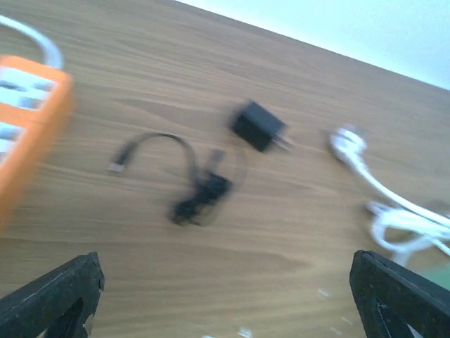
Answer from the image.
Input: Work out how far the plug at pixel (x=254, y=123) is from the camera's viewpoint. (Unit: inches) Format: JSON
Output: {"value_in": 10.7}
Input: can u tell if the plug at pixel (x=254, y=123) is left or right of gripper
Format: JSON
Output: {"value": "right"}
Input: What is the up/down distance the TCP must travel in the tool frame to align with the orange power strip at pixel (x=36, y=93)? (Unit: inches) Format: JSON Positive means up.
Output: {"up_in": 1.5}
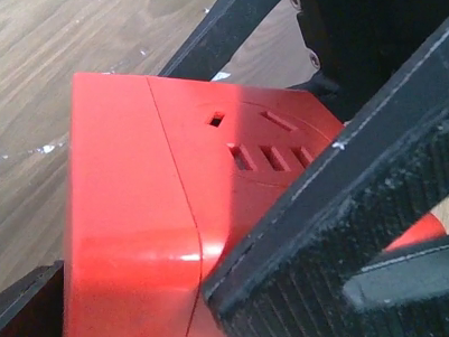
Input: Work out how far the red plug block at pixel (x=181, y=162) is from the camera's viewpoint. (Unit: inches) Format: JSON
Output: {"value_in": 3.0}
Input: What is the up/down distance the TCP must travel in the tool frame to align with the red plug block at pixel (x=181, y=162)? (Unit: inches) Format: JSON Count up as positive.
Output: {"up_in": 1.3}
